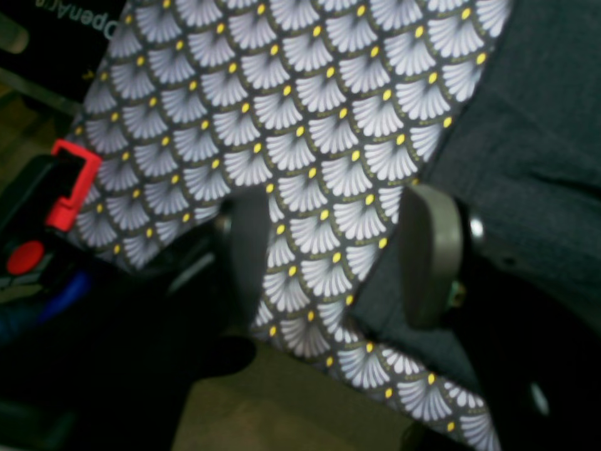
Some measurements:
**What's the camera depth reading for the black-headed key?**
not visible

